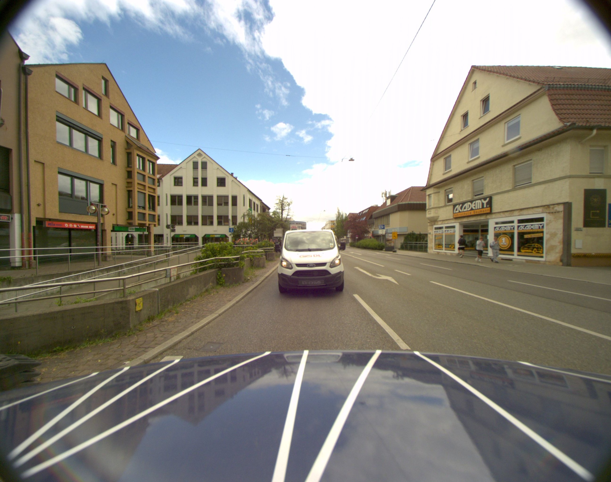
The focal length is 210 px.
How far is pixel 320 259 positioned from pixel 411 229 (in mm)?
35813

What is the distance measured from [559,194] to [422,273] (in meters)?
9.14

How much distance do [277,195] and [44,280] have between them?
2022 inches

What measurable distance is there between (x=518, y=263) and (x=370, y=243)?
904 inches

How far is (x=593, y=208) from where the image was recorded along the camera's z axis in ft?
36.6

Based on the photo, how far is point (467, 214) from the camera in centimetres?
1794

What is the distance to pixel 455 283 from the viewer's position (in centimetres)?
792

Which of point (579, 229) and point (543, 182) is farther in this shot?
point (543, 182)

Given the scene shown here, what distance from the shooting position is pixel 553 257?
1180 cm

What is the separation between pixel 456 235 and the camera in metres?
19.3

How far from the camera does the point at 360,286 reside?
7.69 meters

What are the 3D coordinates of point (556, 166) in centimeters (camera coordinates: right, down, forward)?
(1357, -421, 1166)

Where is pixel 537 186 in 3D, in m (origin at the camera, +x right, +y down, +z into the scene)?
(13.52, -3.32, 12.58)

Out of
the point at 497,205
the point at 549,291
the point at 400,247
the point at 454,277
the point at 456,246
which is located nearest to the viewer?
the point at 549,291

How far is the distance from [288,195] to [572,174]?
50449mm

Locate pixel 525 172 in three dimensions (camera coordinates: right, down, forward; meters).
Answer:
(13.70, -4.45, 13.42)

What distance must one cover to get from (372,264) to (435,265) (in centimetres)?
394

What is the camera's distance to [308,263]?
582 centimetres

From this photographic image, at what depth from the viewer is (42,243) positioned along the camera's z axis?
16606 millimetres

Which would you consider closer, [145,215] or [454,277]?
[454,277]

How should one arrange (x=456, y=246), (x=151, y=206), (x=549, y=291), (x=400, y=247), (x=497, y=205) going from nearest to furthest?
(x=549, y=291)
(x=497, y=205)
(x=456, y=246)
(x=151, y=206)
(x=400, y=247)

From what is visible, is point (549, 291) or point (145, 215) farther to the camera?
point (145, 215)

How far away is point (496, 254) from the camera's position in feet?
44.9
